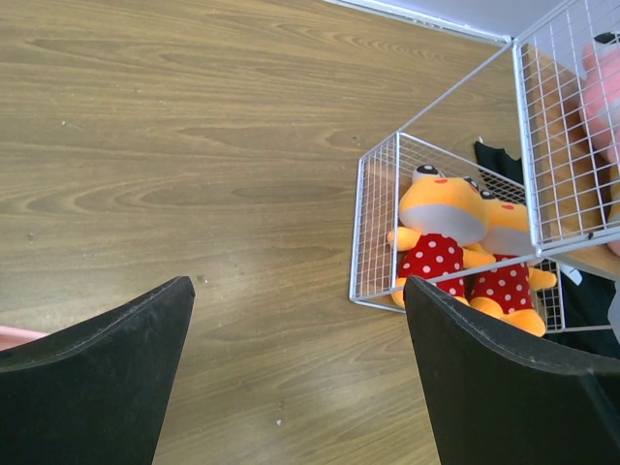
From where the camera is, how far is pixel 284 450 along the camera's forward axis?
1.242 ft

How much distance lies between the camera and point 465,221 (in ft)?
1.493

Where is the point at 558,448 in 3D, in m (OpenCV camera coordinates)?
(0.040, 0.034, 0.061)

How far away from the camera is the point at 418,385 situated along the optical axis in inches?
18.69

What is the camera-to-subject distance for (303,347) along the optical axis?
417mm

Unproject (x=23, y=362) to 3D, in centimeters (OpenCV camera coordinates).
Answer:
(-5.3, 2.3, 6.9)

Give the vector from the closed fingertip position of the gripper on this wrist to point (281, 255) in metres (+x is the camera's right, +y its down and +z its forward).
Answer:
(-0.029, 0.002, 0.283)

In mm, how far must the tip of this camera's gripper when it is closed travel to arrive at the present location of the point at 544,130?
247

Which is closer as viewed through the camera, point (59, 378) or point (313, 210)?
point (59, 378)

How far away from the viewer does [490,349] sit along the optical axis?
7.8 cm

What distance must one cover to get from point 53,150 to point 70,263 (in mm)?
108

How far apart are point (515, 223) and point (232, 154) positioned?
0.377m

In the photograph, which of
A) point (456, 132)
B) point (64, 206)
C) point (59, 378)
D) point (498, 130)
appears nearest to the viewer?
point (59, 378)

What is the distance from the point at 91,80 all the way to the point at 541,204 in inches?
16.81

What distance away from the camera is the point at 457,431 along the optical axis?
9.7 cm

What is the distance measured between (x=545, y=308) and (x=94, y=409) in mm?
694

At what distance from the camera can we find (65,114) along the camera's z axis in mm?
363

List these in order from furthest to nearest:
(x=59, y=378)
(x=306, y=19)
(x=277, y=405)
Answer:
(x=306, y=19), (x=277, y=405), (x=59, y=378)

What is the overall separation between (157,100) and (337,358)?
35.0 centimetres

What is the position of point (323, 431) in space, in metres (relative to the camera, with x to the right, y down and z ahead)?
(0.011, 0.207, 0.402)

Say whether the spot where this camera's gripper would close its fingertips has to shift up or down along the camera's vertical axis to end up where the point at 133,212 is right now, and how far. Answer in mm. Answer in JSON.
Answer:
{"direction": "up", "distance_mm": 43}

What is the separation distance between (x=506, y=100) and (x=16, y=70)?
776 millimetres

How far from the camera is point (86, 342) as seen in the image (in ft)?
0.274

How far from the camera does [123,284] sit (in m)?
0.350

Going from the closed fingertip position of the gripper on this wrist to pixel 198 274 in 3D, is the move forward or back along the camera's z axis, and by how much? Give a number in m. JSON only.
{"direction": "forward", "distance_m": 0.235}

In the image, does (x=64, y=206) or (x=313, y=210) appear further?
(x=313, y=210)

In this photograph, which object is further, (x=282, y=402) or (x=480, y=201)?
(x=480, y=201)
